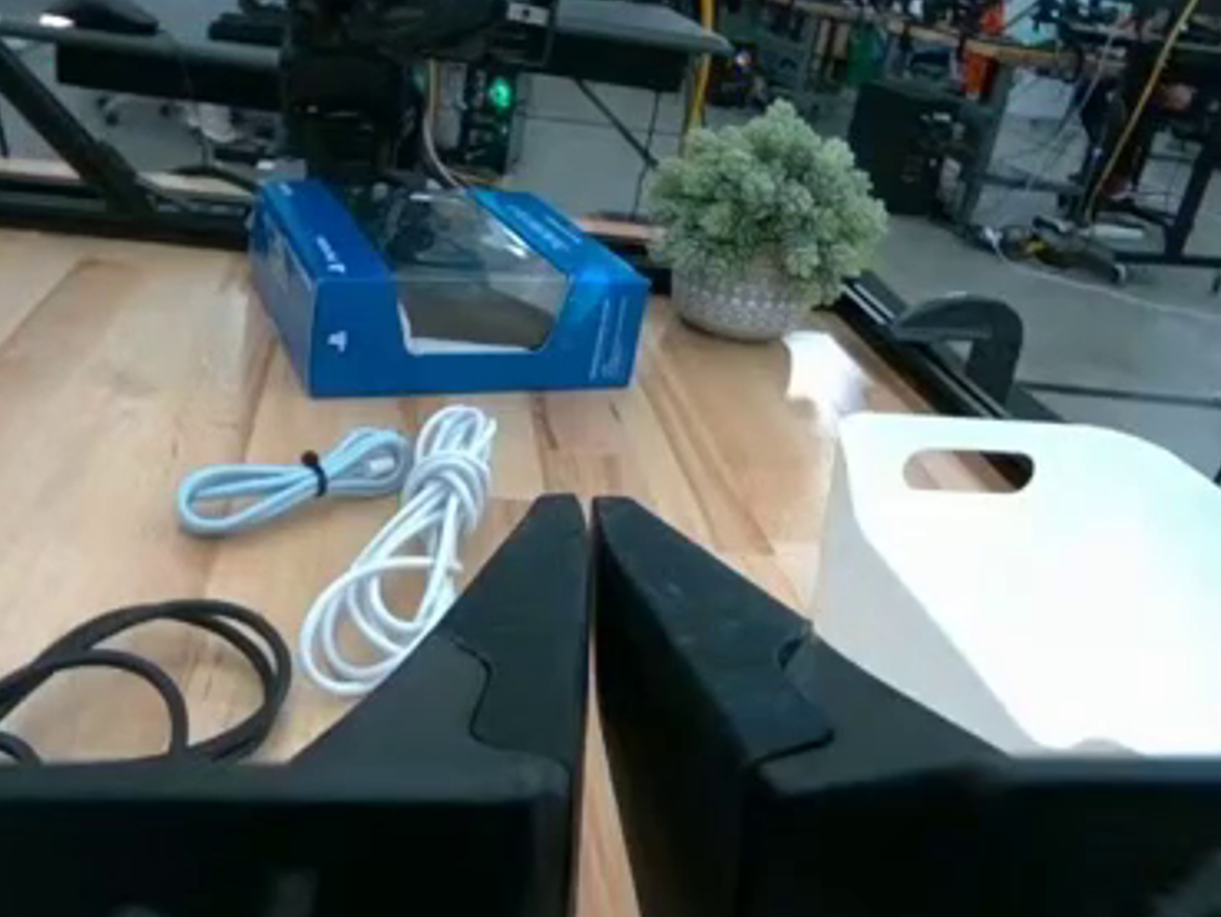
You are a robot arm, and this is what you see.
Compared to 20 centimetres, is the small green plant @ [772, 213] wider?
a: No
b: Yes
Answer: a
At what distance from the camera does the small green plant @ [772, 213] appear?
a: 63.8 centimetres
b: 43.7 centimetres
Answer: a
